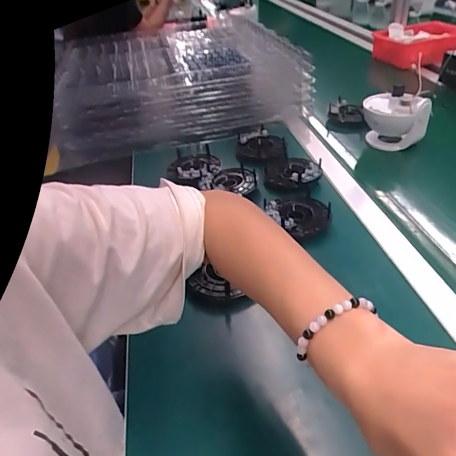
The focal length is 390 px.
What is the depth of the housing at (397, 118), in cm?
76.0
